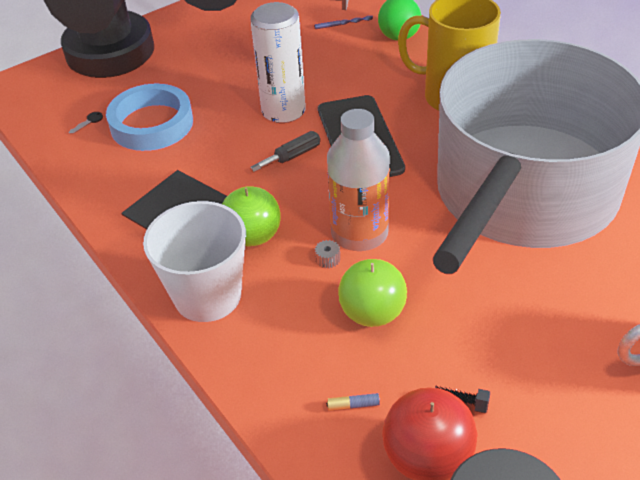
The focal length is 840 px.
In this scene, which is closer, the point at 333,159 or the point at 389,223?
the point at 333,159

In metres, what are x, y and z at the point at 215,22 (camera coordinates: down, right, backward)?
(-0.301, -0.145, -1.164)

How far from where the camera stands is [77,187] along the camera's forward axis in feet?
3.070

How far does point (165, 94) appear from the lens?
102.0 cm

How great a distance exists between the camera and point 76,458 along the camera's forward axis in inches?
57.77

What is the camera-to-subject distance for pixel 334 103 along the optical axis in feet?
3.305

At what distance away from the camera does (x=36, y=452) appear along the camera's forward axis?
1480 millimetres

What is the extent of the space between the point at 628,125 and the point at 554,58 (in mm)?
108

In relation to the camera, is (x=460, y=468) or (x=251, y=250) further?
(x=251, y=250)

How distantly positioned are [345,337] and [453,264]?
0.541 feet

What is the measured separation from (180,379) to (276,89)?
78.1 cm

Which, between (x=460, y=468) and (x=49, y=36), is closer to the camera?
(x=460, y=468)

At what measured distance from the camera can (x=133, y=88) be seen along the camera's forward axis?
1.022 meters

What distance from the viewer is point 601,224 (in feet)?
2.760

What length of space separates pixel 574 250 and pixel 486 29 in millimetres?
263

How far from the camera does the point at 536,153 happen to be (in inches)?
36.70

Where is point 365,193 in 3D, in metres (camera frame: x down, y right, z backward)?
(-0.044, 0.043, -0.791)
